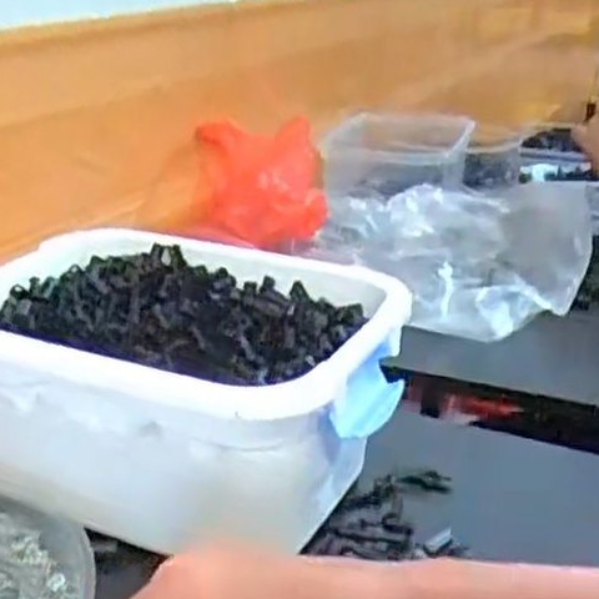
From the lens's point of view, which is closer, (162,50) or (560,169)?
(162,50)

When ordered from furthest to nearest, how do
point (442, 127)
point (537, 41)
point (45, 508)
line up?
point (537, 41) > point (442, 127) > point (45, 508)

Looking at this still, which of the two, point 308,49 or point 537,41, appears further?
point 537,41

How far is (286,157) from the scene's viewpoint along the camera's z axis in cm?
84.0

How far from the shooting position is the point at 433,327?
0.734m

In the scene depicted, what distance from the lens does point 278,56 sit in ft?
3.389

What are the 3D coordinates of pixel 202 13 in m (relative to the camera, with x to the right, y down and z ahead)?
(-0.089, -0.262, 0.826)

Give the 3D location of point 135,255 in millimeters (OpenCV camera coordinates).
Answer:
(-112, -30, 613)

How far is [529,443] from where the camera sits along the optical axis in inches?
24.26

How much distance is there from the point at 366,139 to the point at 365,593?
0.838 metres

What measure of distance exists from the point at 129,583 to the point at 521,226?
0.560m

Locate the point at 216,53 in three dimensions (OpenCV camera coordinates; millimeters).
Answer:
(-83, -246, 903)

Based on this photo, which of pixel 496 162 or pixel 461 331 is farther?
pixel 496 162

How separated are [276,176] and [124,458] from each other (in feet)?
1.414

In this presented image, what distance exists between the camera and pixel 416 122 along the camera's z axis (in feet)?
3.978

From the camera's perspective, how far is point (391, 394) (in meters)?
0.492

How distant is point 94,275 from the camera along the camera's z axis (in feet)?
1.915

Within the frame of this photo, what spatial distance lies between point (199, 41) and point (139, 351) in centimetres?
39.5

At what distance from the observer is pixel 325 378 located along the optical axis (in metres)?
0.441

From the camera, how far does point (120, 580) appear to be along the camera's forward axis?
0.485 meters

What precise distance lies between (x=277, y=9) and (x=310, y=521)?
619 millimetres

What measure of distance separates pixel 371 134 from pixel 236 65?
0.230m

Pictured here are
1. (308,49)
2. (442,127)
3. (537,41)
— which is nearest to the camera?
(308,49)
